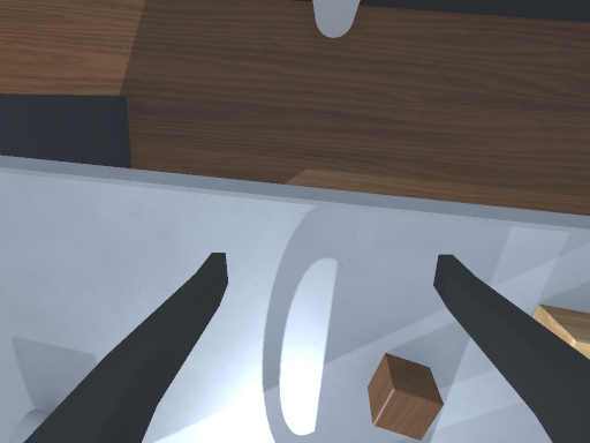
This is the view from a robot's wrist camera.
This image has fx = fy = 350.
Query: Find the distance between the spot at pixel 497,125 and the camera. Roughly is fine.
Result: That's 87 cm.
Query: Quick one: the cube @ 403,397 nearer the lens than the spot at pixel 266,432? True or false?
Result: True.
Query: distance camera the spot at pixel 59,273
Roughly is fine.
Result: It's about 20 cm away.
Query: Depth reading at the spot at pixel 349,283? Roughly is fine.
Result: The spot at pixel 349,283 sits about 18 cm away.
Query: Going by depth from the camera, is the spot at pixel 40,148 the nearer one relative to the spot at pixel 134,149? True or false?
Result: True.
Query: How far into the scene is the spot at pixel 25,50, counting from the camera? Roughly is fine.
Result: The depth is 91 cm.
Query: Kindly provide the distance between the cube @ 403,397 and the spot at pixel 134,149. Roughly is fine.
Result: 98 cm
